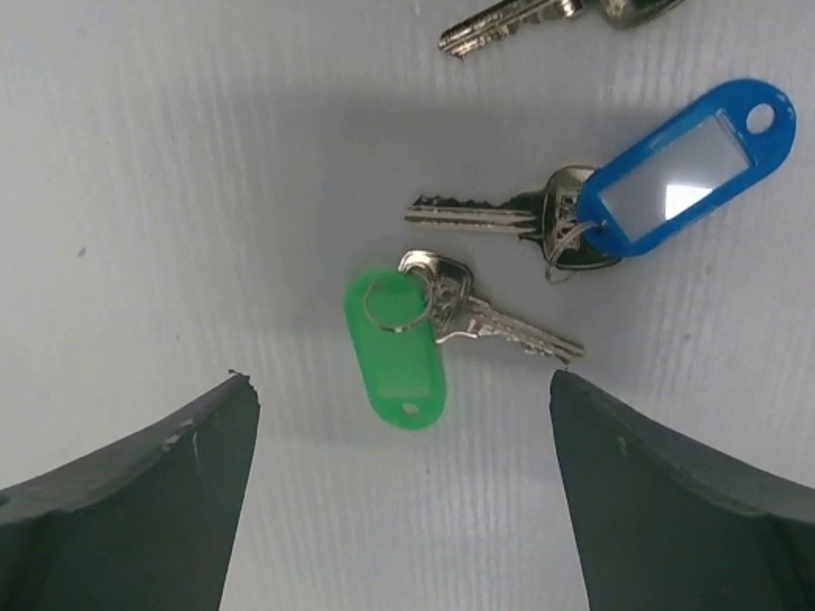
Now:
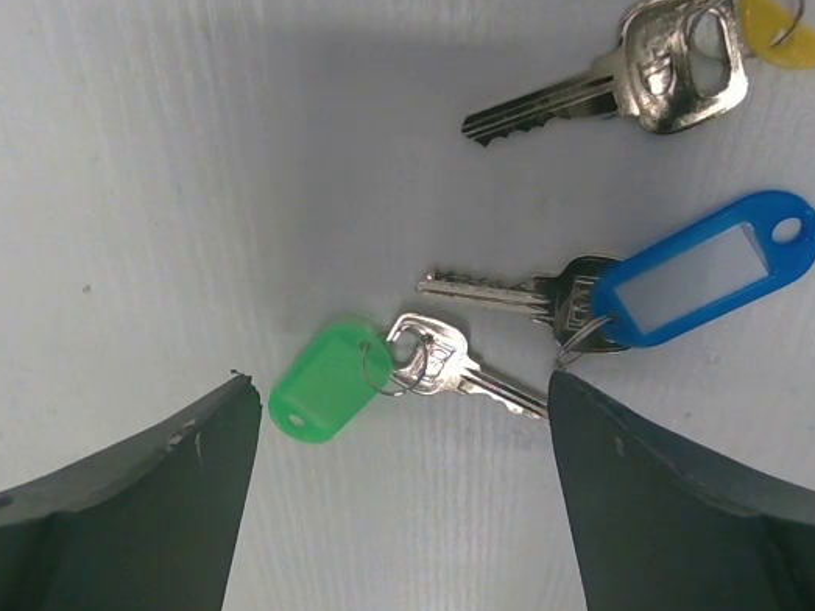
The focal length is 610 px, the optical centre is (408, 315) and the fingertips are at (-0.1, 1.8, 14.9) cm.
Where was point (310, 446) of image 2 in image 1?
[312, 427]
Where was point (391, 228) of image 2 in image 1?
[379, 156]
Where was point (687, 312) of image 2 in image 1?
[674, 214]
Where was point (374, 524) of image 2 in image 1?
[376, 499]
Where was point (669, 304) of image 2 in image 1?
[654, 207]
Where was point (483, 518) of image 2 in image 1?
[488, 478]
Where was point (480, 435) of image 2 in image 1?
[484, 380]
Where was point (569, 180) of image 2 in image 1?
[545, 87]
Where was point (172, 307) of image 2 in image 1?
[167, 266]
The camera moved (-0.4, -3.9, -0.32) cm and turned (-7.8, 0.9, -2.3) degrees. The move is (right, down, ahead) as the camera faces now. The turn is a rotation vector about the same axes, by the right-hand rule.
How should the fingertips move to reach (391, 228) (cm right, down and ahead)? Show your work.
Match in image 1: (379, 156)
Lens distortion: small
Without the rotation = (379, 156) rotated by (7.8, -0.9, 2.3) degrees = (376, 62)
Parallax in y = 62 - 228 = -166 px
Pixels from centre = 62 - 315 = -253 px
Depth = (focal length * move down - pixels from centre * move ahead) / parallax = (610 * (-3.9) - (-253) * (-0.32)) / (-166) = (-2379 - 80.96) / (-166) = -2459.96 / (-166) = 14.8 cm
Right of the camera = (x - centre x) * depth / focal length = (391 - 408) * 14.8 / 610 = -0.4 cm
Down from the camera = (y - centre y) * depth / focal length = (228 - 315) * 14.8 / 610 = -2.1 cm
From the fingertips = (right, down, depth) - fingertips = (-0.4, -2.1, 14.8) - (-0.1, 1.8, 14.9) = (-0.3, -3.9, -0.1) cm
Between the fingers? no
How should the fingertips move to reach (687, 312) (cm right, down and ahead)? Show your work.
Match in image 1: (674, 214)
Lens distortion: small
Without the rotation = (674, 214) rotated by (7.8, -0.9, 2.3) degrees = (676, 138)
Parallax in y = 138 - 312 = -174 px
Pixels from centre = 138 - 315 = -177 px
Depth = (focal length * move down - pixels from centre * move ahead) / parallax = (610 * (-3.9) - (-177) * (-0.32)) / (-174) = (-2379 - 56.64) / (-174) = -2435.64 / (-174) = 14.0 cm
Right of the camera = (x - centre x) * depth / focal length = (687 - 408) * 14.0 / 610 = 6.4 cm
Down from the camera = (y - centre y) * depth / focal length = (312 - 315) * 14.0 / 610 = -0.1 cm
From the fingertips = (right, down, depth) - fingertips = (6.4, -0.1, 14.0) - (-0.1, 1.8, 14.9) = (6.5, -1.9, -0.9) cm
Between the fingers? no
